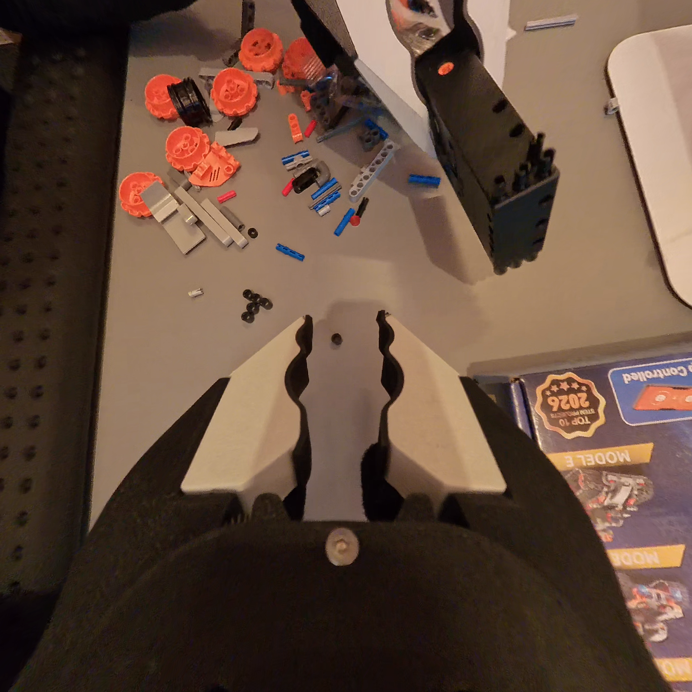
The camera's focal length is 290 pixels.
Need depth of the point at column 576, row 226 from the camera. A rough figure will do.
About 0.21 m.
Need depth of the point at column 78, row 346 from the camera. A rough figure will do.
About 0.23 m.
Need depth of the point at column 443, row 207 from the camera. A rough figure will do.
About 0.23 m.
